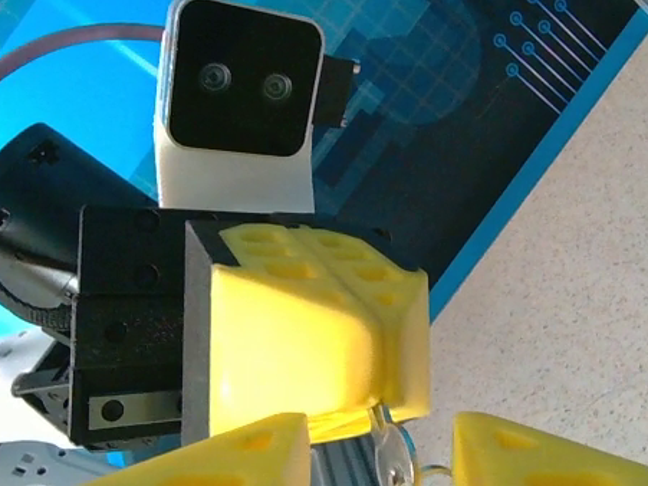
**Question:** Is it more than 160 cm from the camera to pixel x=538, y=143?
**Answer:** No.

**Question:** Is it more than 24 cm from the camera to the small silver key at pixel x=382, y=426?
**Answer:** No.

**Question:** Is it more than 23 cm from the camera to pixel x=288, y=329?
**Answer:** No.

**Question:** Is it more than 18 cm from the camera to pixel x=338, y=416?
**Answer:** No.

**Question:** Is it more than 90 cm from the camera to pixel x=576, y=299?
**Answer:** No.

